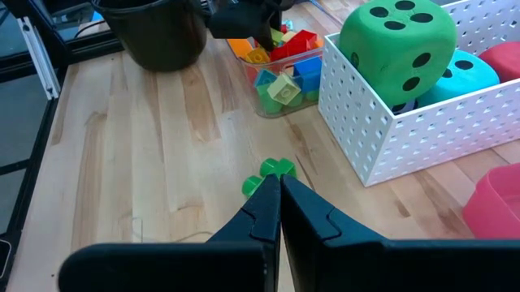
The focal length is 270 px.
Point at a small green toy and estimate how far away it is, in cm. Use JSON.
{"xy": [280, 167], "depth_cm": 31.1}
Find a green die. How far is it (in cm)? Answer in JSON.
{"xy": [398, 36], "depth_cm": 22.0}
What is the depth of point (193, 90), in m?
0.465
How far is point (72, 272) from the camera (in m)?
0.036
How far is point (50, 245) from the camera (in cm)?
31.6
